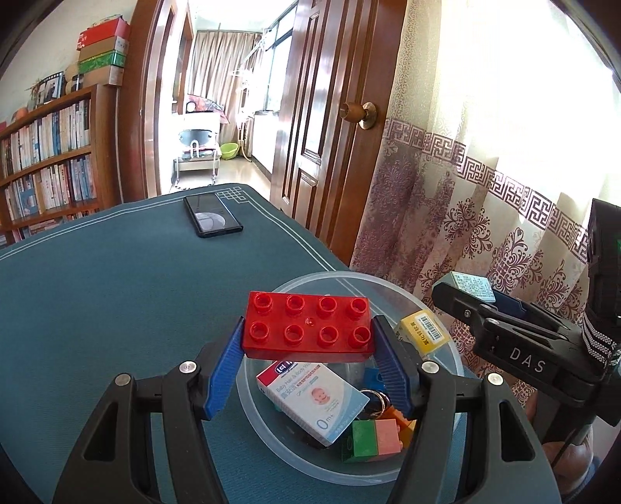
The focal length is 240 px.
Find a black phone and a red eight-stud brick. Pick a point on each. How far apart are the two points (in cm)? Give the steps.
Black phone: pixel (212, 215), depth: about 39.6 cm
Red eight-stud brick: pixel (309, 328), depth: about 10.7 cm
Offset in the image plane: about 20.1 cm
Depth offset = 39.6 - 10.7 = 28.9 cm
Distance = sqrt(offset in the image plane^2 + depth offset^2) = sqrt(20.1^2 + 28.9^2) = 35.2 cm
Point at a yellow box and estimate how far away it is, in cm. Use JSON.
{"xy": [423, 332], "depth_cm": 20.0}
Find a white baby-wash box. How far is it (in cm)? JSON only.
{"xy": [313, 399], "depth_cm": 14.7}
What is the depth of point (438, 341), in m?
0.194
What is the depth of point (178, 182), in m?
2.675
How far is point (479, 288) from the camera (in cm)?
15.6
